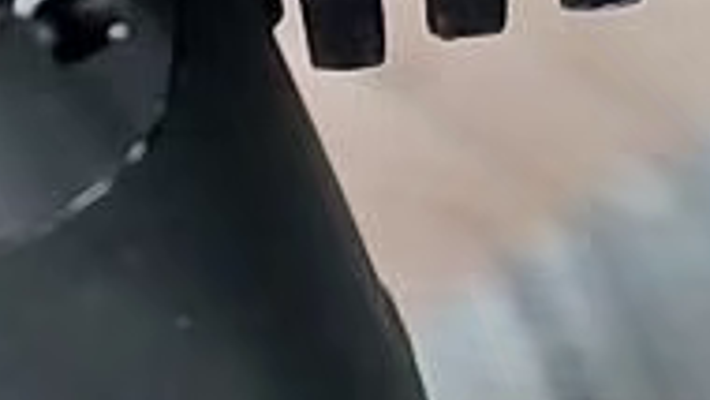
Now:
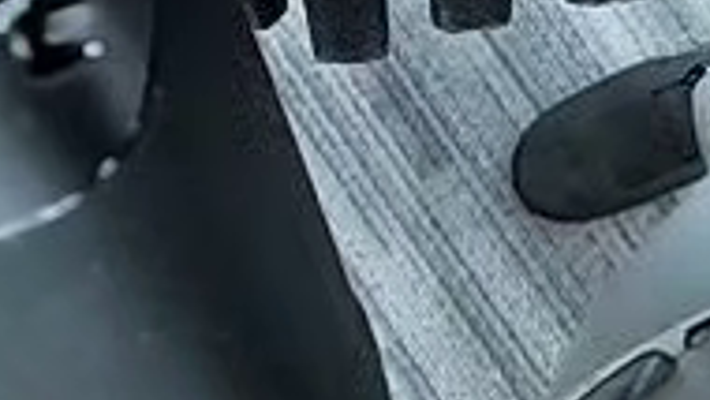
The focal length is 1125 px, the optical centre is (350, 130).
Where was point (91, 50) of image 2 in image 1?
moved
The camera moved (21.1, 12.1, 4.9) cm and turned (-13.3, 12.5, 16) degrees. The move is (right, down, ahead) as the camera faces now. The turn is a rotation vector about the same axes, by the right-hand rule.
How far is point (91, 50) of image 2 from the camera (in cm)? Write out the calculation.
Same point in image 1: it moved, so can't triangulate
Depth by eye ≈ 6.4 cm
